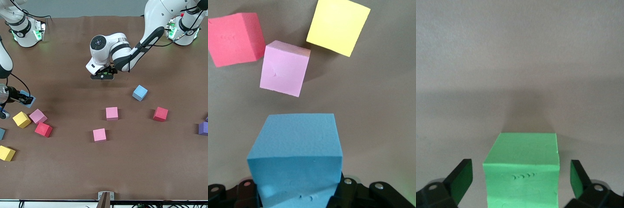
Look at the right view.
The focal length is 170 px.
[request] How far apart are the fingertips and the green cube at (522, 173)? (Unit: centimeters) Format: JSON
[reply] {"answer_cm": 3.9}
